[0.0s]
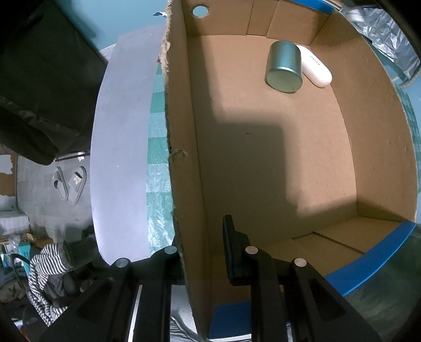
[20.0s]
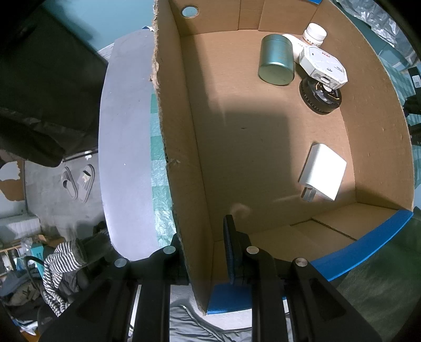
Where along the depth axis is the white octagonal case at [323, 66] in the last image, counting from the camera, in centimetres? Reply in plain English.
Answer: The z-distance from the camera to the white octagonal case at [323, 66] in the last image is 11.7 centimetres.
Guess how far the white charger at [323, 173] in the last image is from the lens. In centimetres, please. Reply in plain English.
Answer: Relative to the camera, the white charger at [323, 173] in the last image sits at a depth of 14.1 centimetres.
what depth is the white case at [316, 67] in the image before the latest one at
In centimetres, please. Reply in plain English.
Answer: The estimated depth of the white case at [316, 67] in the image before the latest one from the camera is 14.3 centimetres.
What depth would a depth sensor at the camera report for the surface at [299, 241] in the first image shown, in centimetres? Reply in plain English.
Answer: The range from the camera to the surface at [299, 241] in the first image shown is 14.3 centimetres.
